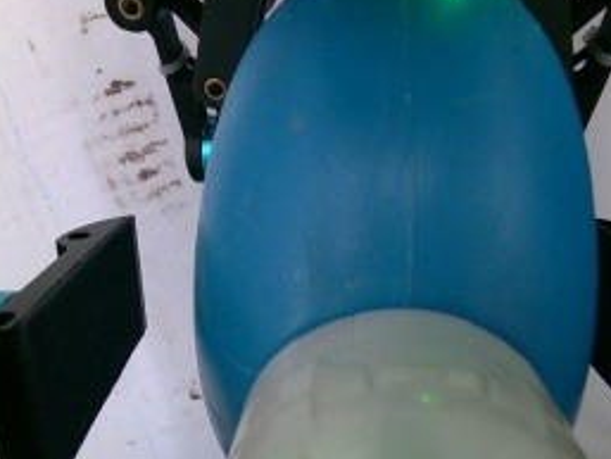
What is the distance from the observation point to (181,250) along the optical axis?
11.09 inches

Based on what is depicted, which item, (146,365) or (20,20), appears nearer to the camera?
(20,20)

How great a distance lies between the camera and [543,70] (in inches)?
2.79

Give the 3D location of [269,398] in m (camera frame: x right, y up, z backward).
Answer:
(-0.004, -0.020, -0.060)

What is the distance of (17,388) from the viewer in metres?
0.067

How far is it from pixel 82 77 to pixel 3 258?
116 mm

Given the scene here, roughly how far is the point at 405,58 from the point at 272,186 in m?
0.025

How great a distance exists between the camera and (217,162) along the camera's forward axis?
3.06 inches

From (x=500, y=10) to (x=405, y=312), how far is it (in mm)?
44

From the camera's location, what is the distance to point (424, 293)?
0.067 metres

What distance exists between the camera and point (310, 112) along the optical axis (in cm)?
7.0

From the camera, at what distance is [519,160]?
0.224 ft

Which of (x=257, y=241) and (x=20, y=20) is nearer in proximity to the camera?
(x=257, y=241)

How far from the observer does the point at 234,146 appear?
0.075 m

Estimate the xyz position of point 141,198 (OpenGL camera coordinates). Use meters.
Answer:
(-0.087, 0.016, -0.275)

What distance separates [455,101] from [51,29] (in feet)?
0.820

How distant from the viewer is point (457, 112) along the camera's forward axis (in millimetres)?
68

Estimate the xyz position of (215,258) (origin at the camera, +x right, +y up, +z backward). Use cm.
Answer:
(-1.3, -0.4, -7.4)

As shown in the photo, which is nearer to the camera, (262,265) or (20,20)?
(262,265)

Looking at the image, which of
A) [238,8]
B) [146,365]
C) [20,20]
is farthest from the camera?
[146,365]

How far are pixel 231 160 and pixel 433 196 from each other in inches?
1.14

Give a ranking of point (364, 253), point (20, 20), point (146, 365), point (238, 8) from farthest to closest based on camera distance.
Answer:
point (146, 365), point (20, 20), point (238, 8), point (364, 253)
